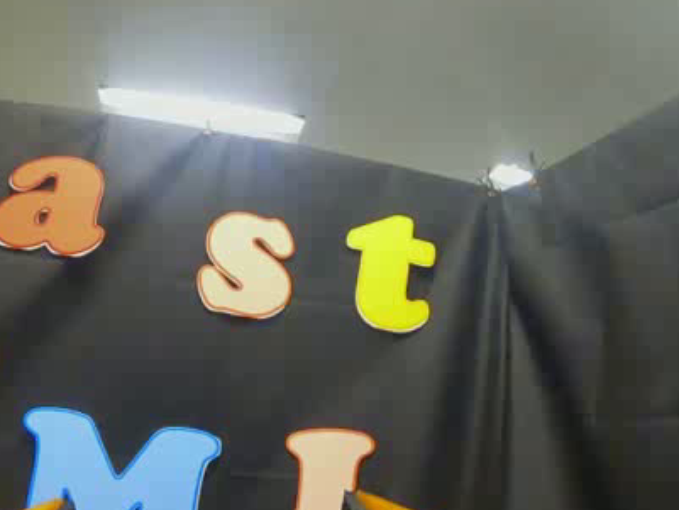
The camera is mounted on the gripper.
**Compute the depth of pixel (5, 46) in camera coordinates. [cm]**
Roughly 252.0 centimeters

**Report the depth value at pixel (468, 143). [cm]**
Roughly 335.2 centimeters

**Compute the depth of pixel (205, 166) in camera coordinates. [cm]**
Roughly 111.4 centimeters

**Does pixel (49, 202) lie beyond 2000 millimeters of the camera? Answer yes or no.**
No

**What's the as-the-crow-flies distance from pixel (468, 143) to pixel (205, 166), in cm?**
Roughly 257.0 centimeters

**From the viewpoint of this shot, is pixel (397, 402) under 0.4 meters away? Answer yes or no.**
No

